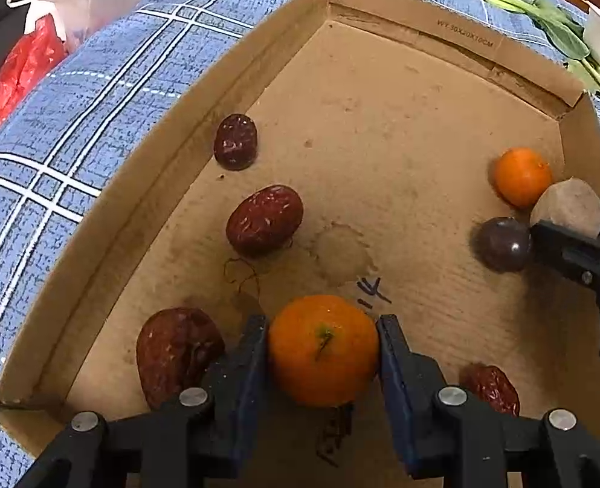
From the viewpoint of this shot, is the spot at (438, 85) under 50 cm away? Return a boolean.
true
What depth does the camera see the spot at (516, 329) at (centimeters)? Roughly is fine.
14 cm
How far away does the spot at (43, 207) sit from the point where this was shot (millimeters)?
141 mm
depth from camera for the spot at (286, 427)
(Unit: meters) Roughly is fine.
0.12 m
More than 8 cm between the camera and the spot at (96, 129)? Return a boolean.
true
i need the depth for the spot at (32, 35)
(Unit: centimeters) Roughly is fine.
41 cm
